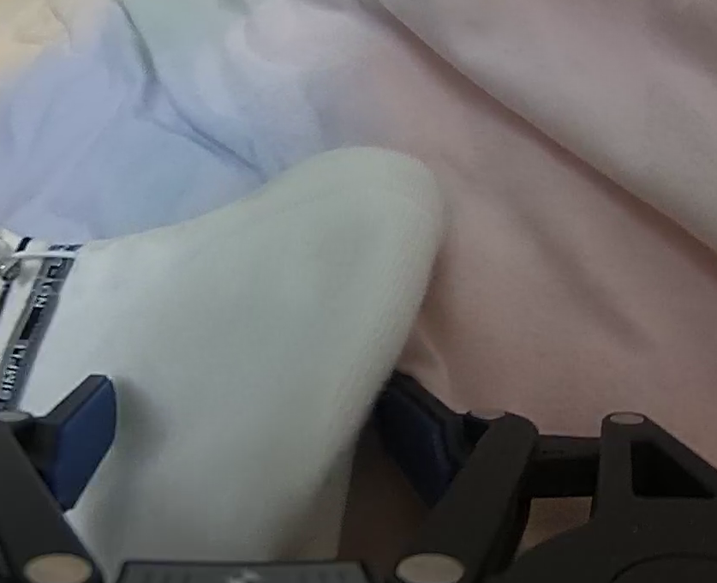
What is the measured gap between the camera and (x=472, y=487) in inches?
3.04

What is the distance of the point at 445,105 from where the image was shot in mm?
176

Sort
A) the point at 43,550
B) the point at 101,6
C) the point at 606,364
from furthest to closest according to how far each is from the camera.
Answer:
the point at 101,6 → the point at 606,364 → the point at 43,550

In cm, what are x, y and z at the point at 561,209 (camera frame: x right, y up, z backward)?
(4.9, 1.9, -14.7)

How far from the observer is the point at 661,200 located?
0.420 feet

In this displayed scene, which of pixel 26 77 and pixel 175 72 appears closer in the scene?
pixel 175 72

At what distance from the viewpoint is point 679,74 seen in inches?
4.98

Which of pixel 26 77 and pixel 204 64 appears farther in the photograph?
pixel 26 77

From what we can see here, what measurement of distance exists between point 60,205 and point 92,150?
27mm

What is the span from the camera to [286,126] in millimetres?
203

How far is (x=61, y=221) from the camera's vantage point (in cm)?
23.2

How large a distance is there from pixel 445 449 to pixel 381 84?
0.412 feet

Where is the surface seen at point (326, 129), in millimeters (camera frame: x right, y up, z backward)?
(-9, 51, -195)

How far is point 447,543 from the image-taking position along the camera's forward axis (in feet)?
0.216

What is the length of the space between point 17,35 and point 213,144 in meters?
0.190

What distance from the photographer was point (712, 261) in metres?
0.123

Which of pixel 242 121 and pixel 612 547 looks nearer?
pixel 612 547

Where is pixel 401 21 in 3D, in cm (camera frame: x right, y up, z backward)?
(1.5, 7.9, -17.8)

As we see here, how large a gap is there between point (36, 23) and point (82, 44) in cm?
5.9

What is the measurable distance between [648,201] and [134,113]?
0.649ft

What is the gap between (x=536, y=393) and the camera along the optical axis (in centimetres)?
13.7

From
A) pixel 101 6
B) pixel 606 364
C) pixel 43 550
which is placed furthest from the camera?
pixel 101 6

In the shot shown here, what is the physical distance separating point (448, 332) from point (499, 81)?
0.065 m
